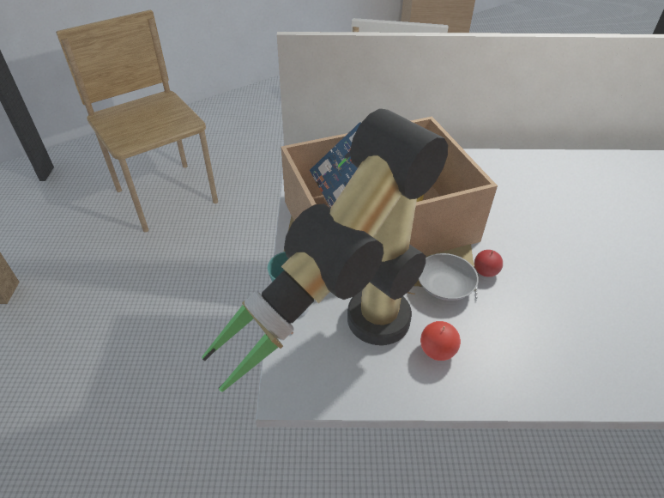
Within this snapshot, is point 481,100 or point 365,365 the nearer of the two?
point 365,365

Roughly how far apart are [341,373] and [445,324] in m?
0.22

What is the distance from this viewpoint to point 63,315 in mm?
2170

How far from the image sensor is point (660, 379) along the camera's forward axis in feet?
3.21

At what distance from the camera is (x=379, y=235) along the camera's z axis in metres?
0.85

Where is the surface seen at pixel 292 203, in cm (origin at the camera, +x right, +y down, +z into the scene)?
(-9.4, -10.9, 124.3)

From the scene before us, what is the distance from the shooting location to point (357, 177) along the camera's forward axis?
0.74 metres

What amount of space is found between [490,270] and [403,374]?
1.034 feet

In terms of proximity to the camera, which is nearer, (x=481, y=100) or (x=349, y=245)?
(x=349, y=245)

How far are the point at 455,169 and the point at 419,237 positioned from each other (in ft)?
0.73

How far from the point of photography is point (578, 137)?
1567 mm

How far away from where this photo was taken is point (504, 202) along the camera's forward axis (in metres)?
1.34

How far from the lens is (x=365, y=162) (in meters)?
0.75

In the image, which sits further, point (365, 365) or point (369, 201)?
point (365, 365)

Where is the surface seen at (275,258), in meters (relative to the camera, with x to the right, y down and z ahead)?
(-0.119, 0.019, 1.089)

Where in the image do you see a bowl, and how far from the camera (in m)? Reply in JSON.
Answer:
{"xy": [449, 276], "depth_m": 1.148}

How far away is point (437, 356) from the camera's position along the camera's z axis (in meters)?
0.97

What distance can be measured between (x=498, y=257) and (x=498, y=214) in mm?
223
